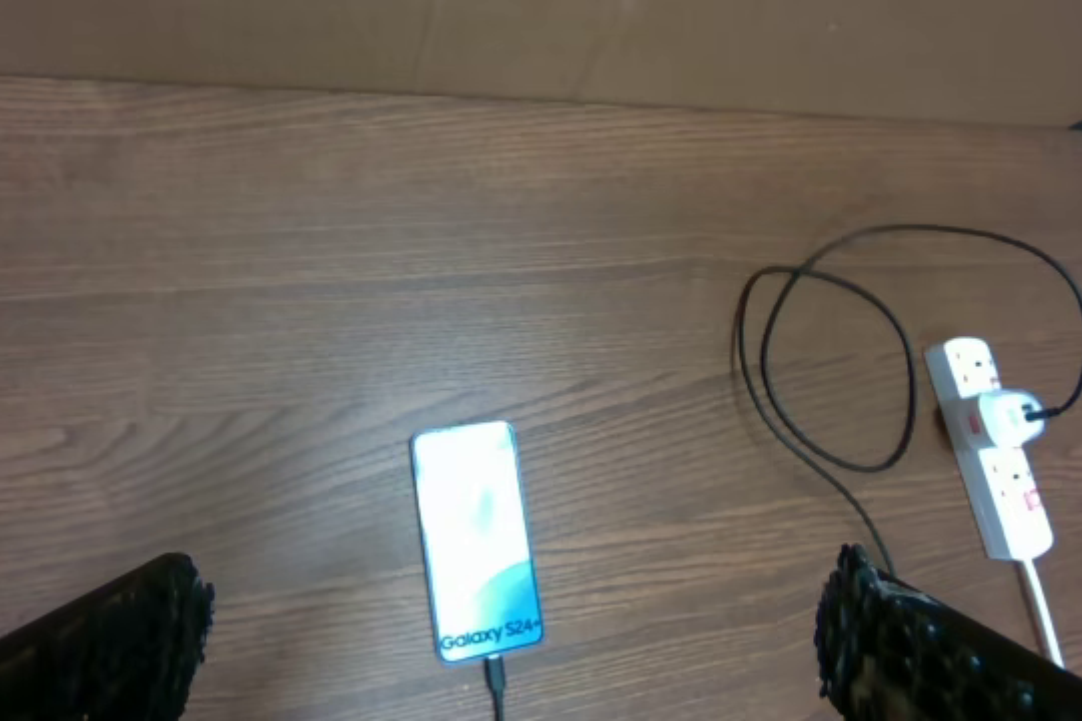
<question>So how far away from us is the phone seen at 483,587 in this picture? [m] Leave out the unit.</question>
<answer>0.458</answer>
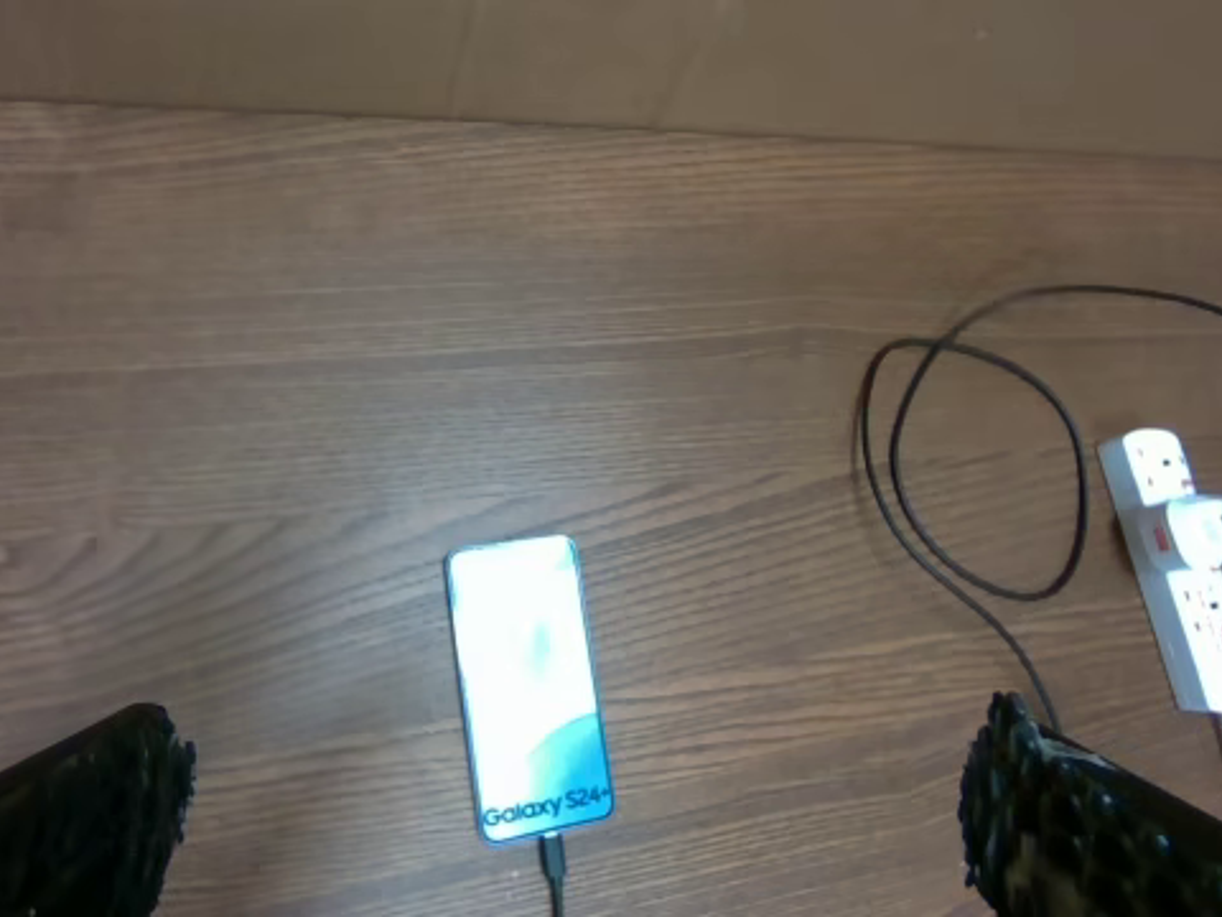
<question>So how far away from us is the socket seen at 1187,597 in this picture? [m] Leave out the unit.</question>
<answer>0.603</answer>
